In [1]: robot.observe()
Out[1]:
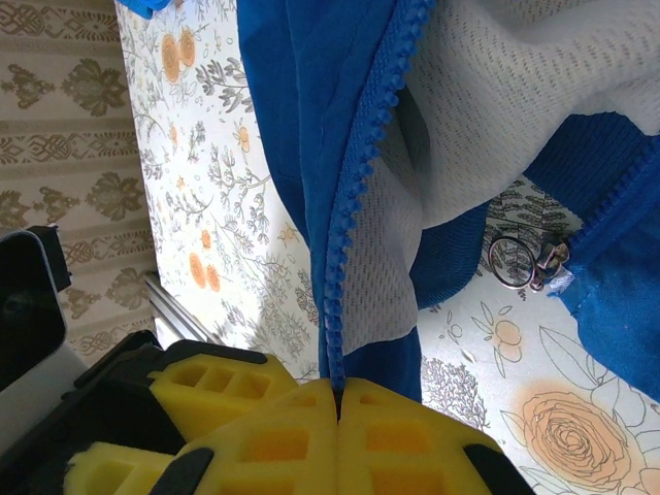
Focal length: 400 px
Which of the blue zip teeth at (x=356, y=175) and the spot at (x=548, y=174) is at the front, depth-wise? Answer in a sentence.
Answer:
The blue zip teeth at (x=356, y=175) is nearer the lens.
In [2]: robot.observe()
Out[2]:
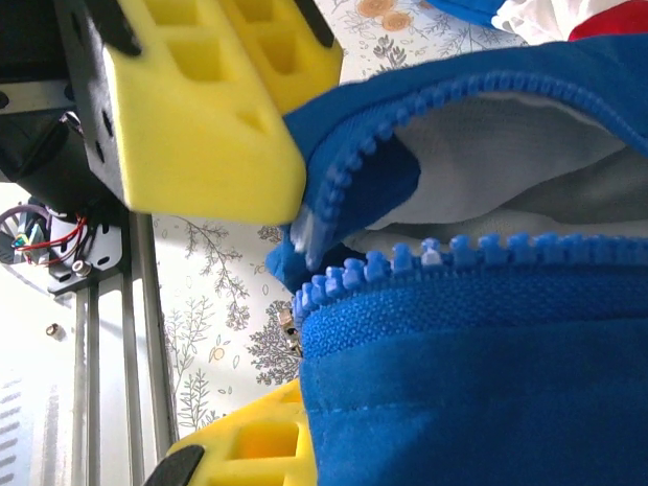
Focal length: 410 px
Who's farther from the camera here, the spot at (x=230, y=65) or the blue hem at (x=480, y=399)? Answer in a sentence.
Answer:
I'd go with the spot at (x=230, y=65).
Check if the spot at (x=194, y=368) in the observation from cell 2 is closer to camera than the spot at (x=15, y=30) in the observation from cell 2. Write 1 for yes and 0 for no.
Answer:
0
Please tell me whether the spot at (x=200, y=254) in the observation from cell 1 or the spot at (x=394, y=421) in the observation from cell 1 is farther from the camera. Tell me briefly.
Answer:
Probably the spot at (x=200, y=254) in the observation from cell 1.
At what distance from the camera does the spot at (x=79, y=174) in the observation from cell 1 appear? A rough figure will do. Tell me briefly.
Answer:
Maybe 52 cm.
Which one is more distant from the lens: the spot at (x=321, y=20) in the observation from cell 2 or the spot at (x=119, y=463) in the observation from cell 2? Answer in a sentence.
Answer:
The spot at (x=119, y=463) in the observation from cell 2 is the farther one.
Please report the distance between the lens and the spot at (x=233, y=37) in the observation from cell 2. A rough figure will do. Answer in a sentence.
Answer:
It's roughly 8 cm from the lens.
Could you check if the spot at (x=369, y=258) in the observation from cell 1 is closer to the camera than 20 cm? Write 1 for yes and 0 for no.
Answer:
1
